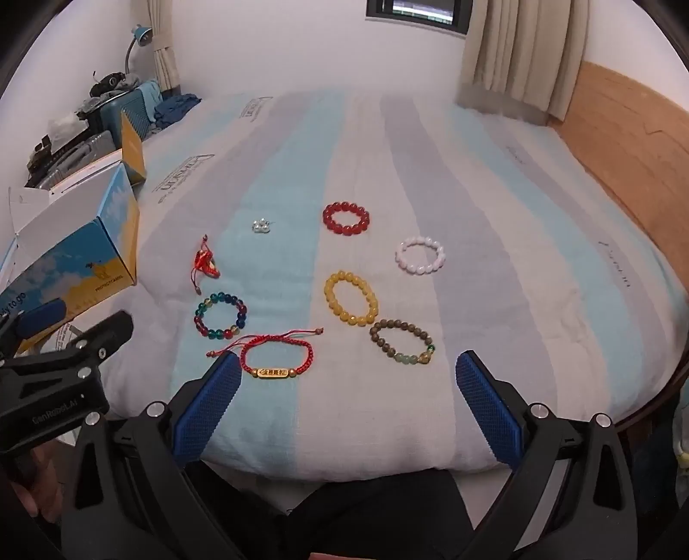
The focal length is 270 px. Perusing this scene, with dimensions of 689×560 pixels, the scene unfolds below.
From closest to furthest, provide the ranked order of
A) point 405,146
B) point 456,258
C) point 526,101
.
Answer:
1. point 456,258
2. point 405,146
3. point 526,101

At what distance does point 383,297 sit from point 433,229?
16.3 centimetres

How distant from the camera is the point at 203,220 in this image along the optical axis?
38.4 cm

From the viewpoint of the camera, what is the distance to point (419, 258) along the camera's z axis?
35.1 cm

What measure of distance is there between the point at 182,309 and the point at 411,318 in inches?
10.70

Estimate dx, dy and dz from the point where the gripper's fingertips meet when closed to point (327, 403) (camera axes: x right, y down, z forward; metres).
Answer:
(-0.024, 0.076, 0.095)

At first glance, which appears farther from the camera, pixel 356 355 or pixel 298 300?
pixel 298 300

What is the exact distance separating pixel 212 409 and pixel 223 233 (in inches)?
13.56

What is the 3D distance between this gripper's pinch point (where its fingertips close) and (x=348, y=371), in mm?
128

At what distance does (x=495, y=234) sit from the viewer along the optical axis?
16.06 inches

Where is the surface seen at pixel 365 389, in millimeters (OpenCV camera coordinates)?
(12, 102, 235)

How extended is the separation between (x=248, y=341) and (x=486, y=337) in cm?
26.6

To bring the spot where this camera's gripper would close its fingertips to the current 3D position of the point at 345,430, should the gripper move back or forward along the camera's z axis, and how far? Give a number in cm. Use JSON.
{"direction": "forward", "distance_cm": 7.9}

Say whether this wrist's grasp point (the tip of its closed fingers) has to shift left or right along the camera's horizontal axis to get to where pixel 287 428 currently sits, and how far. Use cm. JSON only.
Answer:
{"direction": "left", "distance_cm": 5.9}

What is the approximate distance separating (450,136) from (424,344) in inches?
31.58

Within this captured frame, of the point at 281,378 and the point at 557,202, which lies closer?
the point at 281,378

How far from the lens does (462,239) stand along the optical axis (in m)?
0.387

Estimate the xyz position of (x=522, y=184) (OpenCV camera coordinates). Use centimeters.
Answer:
(46.7, -26.4, 58.5)

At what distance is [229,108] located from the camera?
2.917ft

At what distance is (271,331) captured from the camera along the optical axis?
269 mm

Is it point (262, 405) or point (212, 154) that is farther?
point (212, 154)

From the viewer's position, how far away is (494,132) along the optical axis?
2.867ft

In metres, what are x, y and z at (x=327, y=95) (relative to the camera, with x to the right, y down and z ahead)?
(-0.108, -0.815, 0.962)

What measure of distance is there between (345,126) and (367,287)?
66.2cm

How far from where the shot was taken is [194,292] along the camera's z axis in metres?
0.292

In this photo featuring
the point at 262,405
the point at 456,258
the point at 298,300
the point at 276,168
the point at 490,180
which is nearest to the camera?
the point at 262,405

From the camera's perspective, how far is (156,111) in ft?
2.692
